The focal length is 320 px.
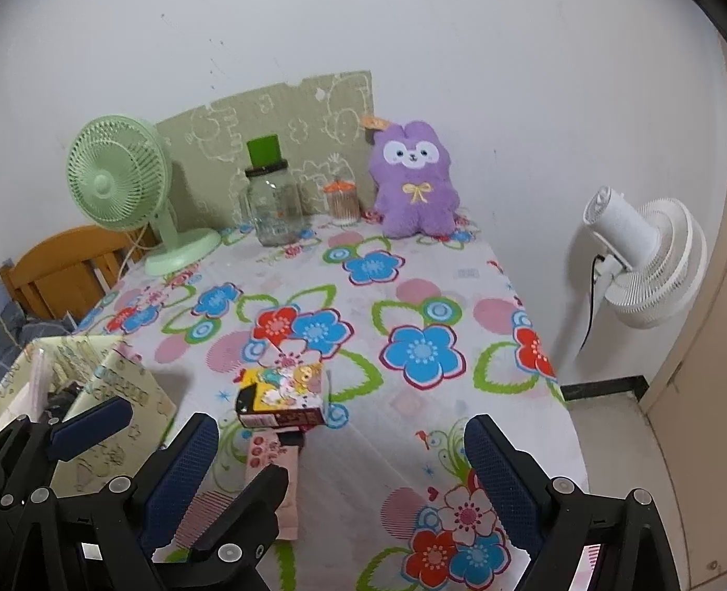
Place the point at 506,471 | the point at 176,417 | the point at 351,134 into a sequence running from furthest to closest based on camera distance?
the point at 351,134
the point at 176,417
the point at 506,471

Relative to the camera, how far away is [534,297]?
0.728 metres

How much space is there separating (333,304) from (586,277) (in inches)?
27.02

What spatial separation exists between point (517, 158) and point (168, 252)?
715 mm

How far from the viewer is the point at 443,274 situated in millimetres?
405

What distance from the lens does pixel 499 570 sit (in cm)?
12.9

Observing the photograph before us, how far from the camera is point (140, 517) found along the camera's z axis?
4.9 cm

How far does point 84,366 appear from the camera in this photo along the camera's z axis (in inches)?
8.76

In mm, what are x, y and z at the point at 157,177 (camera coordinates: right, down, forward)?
(-315, -195, 405)

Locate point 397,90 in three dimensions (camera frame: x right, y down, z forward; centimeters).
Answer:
(6.9, -37.7, 50.0)

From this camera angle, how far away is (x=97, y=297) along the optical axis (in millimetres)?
742

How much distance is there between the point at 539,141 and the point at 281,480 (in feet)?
2.264

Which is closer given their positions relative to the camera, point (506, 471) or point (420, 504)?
point (506, 471)

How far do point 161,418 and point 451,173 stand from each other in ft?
2.002

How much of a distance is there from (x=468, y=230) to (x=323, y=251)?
0.241 m

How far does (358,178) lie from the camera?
603 mm

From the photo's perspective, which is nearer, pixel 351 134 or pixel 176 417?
pixel 176 417

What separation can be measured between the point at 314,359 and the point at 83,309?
0.987 metres

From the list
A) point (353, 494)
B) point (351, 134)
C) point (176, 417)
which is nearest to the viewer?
point (353, 494)

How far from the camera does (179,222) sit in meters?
0.654

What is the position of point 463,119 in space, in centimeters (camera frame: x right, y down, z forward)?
(19.3, -33.5, 52.1)

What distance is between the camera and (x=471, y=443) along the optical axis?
10.5cm
